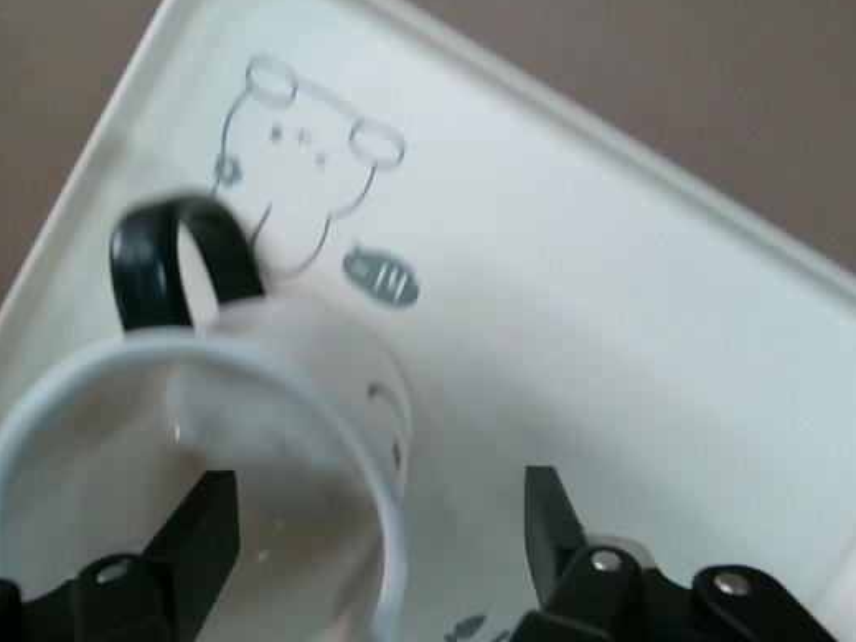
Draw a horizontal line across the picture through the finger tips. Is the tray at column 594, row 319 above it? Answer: Yes.
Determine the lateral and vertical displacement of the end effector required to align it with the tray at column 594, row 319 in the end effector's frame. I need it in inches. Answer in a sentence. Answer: Aiming the tool tip at the tray without moving forward requires 2.7 inches to the right and 1.4 inches up.
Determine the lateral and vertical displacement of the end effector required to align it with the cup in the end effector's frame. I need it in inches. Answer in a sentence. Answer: Aiming the tool tip at the cup without moving forward requires 3.0 inches to the left and 0.5 inches up.
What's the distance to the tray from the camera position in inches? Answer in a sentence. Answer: The camera sees the tray at a depth of 8.5 inches.
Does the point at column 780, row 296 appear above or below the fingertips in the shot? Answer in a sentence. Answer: In the shot, the point at column 780, row 296 is above the fingertips.
